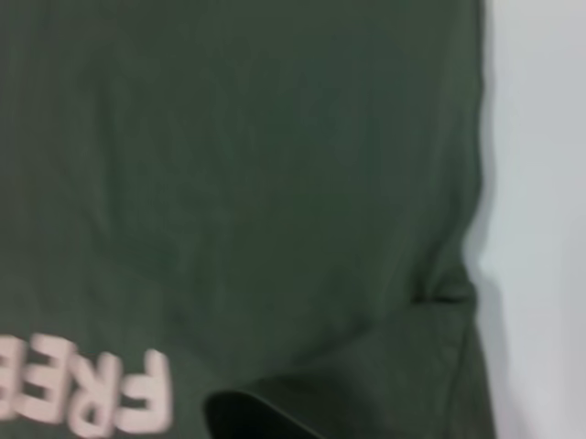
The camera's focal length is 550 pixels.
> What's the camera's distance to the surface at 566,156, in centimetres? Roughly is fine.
28 centimetres
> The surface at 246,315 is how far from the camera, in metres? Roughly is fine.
0.32 metres
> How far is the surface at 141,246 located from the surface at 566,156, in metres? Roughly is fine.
0.26 metres
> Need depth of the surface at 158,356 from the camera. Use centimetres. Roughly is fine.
34 centimetres
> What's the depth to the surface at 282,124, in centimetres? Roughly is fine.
35 centimetres
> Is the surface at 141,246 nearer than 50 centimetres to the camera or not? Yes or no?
Yes
